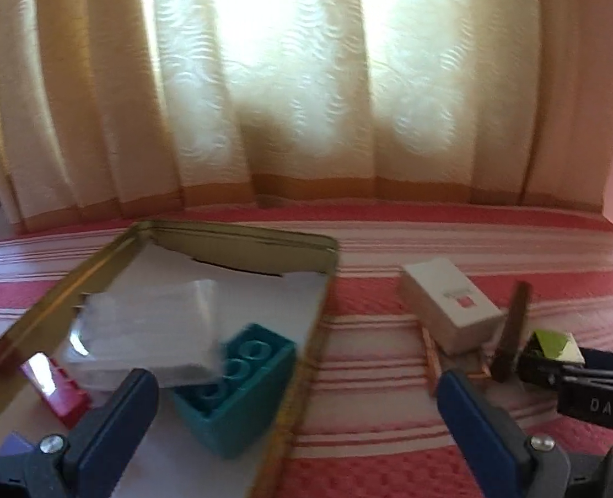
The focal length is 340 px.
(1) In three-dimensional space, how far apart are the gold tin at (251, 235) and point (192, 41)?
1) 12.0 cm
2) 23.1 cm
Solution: 2
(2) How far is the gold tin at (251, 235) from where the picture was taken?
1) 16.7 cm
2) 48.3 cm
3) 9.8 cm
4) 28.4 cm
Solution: 4
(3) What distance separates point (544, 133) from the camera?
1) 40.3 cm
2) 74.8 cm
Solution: 1
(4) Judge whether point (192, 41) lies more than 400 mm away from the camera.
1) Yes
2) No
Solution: 2
